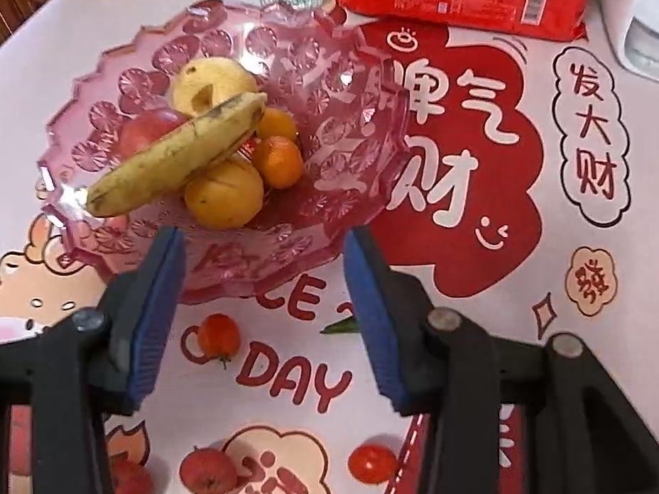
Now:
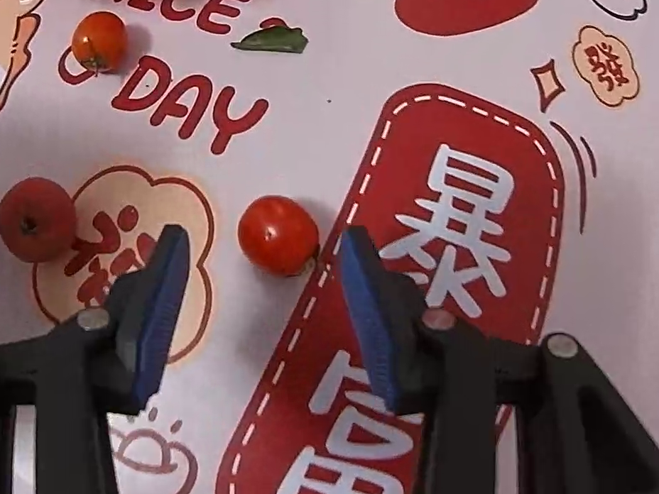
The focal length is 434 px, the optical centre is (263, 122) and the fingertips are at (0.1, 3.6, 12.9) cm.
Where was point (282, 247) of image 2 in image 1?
[377, 473]
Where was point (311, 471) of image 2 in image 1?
out of view
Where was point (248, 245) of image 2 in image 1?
[355, 473]
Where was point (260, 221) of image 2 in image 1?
[361, 461]
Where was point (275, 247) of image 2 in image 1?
[372, 473]
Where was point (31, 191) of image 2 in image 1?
[206, 462]
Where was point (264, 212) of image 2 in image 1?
[363, 456]
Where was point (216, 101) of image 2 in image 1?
[315, 375]
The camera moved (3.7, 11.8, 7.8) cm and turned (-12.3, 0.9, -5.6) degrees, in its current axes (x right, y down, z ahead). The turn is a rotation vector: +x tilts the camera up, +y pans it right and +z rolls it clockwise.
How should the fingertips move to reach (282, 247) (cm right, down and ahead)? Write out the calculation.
In image 1: (377, 473)
Lens distortion: too large to triangulate
Depth ≈ 14.0 cm
Right of the camera ≈ 0.6 cm
Down from the camera ≈ 4.2 cm
From the fingertips = (right, down, depth) - fingertips = (0.6, 4.2, 14.0) - (0.1, 3.6, 12.9) = (0.5, 0.6, 1.1) cm
If I closed now, would that point be between the fingertips? maybe
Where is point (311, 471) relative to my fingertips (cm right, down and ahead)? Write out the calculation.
In image 1: out of view, so can't triangulate
Depth ≈ 11.7 cm
Right of the camera ≈ 1.7 cm
Down from the camera ≈ 12.4 cm
From the fingertips = (right, down, depth) - fingertips = (1.7, 12.4, 11.7) - (0.1, 3.6, 12.9) = (1.6, 8.8, -1.2) cm
If I closed now, would that point be between the fingertips? no
